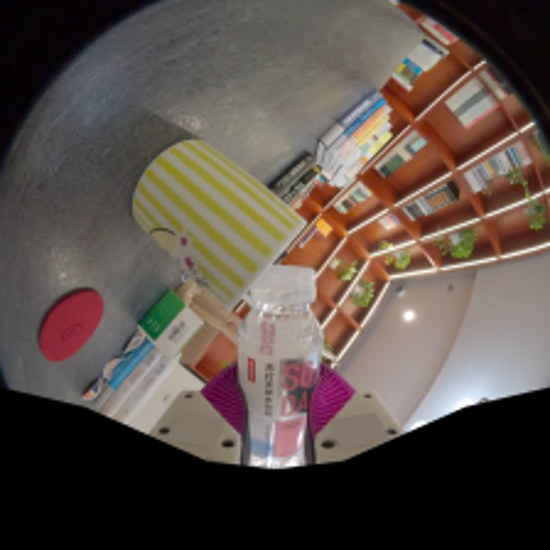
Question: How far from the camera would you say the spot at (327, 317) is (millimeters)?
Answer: 2389 mm

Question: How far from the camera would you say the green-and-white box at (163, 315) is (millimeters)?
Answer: 285 mm

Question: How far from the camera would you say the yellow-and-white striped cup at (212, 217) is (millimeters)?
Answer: 100 mm

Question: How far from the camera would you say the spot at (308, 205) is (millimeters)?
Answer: 2639 mm

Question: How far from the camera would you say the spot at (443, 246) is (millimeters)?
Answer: 1494 mm

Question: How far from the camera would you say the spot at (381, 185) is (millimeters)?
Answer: 1717 mm

